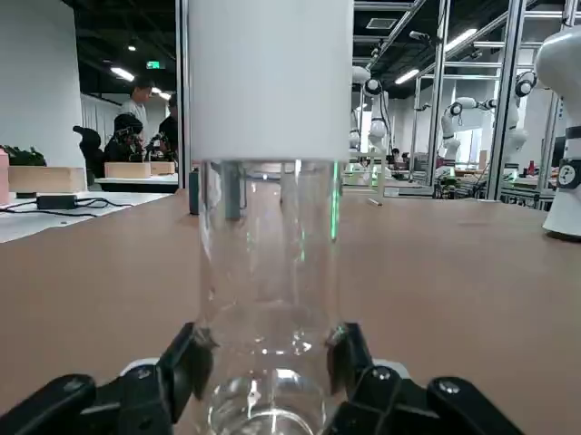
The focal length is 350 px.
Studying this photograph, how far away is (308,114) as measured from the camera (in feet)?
0.330

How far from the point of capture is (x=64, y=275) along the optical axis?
391mm

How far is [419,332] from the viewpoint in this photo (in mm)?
281

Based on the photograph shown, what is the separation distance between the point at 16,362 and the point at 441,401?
259 mm

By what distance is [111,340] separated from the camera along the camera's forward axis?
0.839 feet

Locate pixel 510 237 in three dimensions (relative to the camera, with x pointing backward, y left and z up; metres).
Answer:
(-0.656, -0.410, -0.029)

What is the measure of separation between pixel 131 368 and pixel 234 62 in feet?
0.311

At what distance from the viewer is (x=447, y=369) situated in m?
0.231

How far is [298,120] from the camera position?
0.100m

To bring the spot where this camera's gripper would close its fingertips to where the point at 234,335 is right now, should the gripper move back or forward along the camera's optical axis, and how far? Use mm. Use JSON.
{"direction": "back", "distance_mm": 39}

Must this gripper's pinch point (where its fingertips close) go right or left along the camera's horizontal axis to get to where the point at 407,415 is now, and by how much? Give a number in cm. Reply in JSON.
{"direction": "right", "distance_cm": 3.9}

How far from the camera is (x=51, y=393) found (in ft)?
0.311

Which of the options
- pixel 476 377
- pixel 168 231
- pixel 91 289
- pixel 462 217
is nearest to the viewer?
pixel 476 377

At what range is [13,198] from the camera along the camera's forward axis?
105.5 cm

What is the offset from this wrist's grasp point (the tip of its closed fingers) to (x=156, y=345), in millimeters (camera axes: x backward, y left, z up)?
(-94, 88, -38)

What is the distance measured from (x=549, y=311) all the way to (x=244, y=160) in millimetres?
356

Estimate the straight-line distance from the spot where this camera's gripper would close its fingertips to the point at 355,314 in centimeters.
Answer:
17.2

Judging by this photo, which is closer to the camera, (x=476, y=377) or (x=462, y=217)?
(x=476, y=377)

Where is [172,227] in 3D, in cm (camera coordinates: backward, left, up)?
(-67.1, 22.7, -0.9)

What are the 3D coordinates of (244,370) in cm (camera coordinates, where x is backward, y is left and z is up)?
(-11.9, 1.6, -5.0)

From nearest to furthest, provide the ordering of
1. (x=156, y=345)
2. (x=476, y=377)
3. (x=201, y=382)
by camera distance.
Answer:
1. (x=201, y=382)
2. (x=476, y=377)
3. (x=156, y=345)

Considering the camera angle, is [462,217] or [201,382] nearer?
[201,382]

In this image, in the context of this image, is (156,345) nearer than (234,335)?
No

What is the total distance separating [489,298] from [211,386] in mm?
326

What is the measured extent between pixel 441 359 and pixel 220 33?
24.2 cm

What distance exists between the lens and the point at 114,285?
367 mm

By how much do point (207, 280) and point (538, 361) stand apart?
0.250 m
